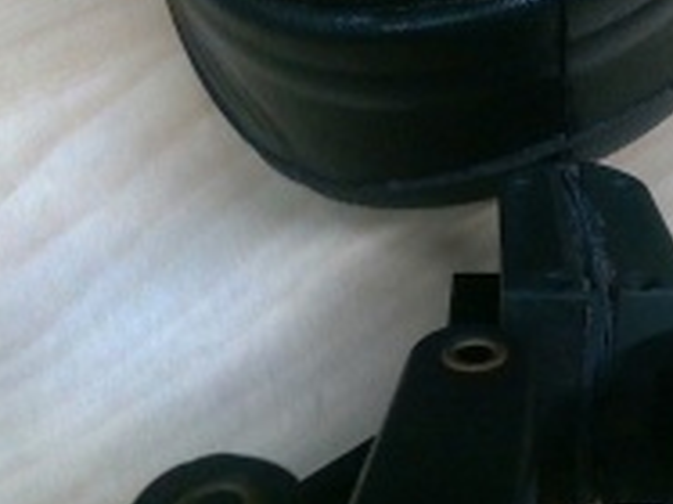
Query: Is point (x=617, y=99) further back in the scene than point (x=268, y=387)?
Result: No.
Query: Is point (x=116, y=387) further back in the scene than point (x=610, y=329)?
Result: Yes.
Query: Checking: how far is point (x=8, y=189) from point (x=390, y=322)?
Result: 6.9 centimetres.
Query: Judging from the image, how far is point (x=617, y=99) from point (x=116, y=387)?
Result: 8.7 centimetres.
Query: Range to point (x=390, y=250)?
Result: 12.7 centimetres.
Query: I'd like to know the distance between point (x=268, y=387) and point (x=390, y=250).
Result: 2.8 centimetres.
Query: What's the depth to point (x=390, y=322)?
Result: 12.4 centimetres.
